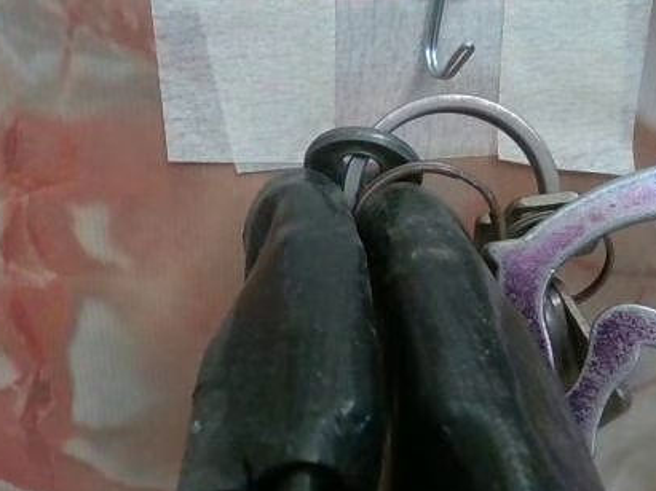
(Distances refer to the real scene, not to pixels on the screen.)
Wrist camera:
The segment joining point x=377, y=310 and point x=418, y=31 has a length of 76 mm.
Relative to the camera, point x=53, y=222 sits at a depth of 131 mm.
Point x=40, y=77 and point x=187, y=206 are 38 mm apart.
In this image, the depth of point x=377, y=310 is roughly 69 mm.
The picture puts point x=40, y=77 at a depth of 118 mm.
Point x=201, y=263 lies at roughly 141 mm from the camera.
